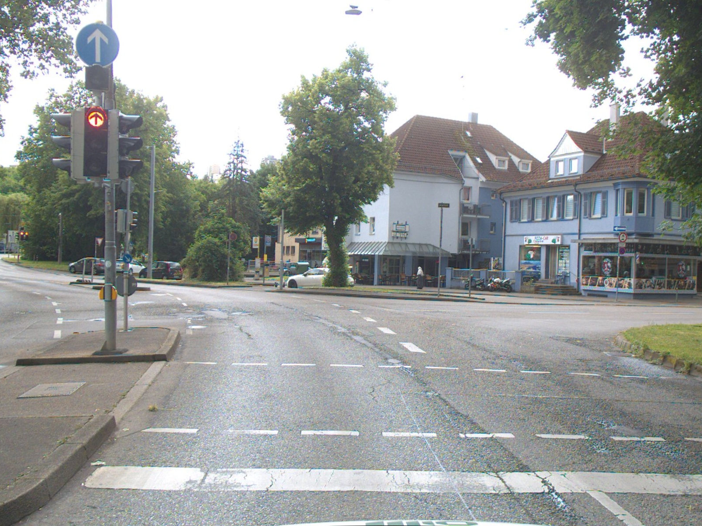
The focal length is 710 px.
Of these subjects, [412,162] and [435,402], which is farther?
[412,162]

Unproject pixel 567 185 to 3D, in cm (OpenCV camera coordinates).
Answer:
(1473, -502, 4756)

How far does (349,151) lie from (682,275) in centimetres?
2412

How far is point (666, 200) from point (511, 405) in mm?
11762

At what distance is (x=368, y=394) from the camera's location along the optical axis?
805 cm

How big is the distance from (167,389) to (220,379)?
3.17 ft

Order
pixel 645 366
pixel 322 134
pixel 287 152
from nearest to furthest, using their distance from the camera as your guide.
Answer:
1. pixel 645 366
2. pixel 322 134
3. pixel 287 152

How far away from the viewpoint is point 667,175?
1466cm

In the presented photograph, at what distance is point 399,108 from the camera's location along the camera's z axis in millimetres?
35248

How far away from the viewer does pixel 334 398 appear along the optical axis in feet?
25.7

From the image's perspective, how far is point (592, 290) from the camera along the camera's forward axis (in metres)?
45.9

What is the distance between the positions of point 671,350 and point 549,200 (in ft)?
129

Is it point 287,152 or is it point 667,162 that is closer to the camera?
point 667,162

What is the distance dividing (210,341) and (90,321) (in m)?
5.42

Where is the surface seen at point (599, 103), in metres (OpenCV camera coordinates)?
(6.55, -4.01, 18.38)

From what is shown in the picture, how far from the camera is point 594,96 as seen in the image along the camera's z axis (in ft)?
59.4

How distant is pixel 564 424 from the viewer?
695 centimetres

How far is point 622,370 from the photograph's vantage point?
10721mm

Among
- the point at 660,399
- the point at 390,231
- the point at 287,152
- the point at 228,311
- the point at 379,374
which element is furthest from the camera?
the point at 390,231

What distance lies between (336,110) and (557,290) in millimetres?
19888

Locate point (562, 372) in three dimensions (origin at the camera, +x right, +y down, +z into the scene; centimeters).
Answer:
(308, 153, 1022)

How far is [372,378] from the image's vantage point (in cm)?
924

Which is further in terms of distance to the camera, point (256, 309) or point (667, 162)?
point (256, 309)
